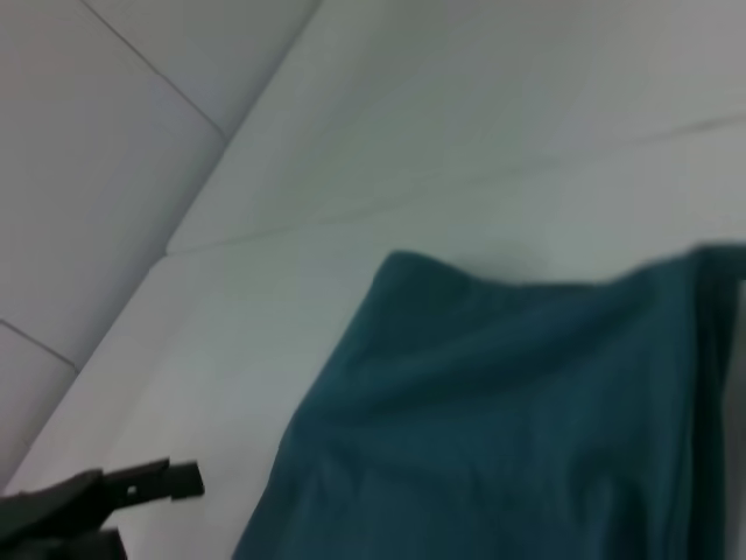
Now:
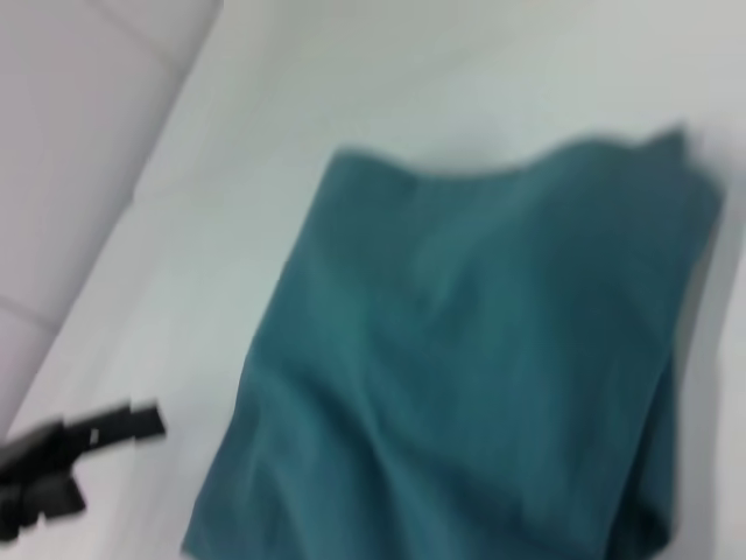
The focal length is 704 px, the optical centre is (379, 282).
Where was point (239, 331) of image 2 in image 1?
[272, 398]
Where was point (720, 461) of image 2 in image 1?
out of view
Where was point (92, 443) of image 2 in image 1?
[126, 503]
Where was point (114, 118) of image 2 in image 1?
[157, 168]
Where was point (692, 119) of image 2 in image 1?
out of view
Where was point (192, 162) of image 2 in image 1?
[231, 219]
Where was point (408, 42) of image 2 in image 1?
[459, 133]
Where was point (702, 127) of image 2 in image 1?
out of view
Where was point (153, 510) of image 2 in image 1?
out of view
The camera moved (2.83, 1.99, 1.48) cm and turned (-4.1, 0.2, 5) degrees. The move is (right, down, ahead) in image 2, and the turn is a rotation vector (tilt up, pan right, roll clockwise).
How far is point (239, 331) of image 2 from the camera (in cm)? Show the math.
Same point in image 1: (272, 398)
Lens distortion: small
Without the rotation = (272, 398) rotated by (4.1, -0.2, -5) degrees = (279, 356)
Disparity in x = 279 - 239 = 40 px
Pixels from centre = 279 - 379 = -100 px
Depth = (focal length × move right - pixels from centre × move ahead) / disparity = (704 × 2.83 - (-100) × 1.48) / 40 = (1992.32 - (-148)) / 40 = 2140.32 / 40 = 53.5 cm
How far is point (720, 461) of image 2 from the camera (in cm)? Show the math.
Same point in image 1: out of view, so can't triangulate
Depth ≈ 24.1 cm
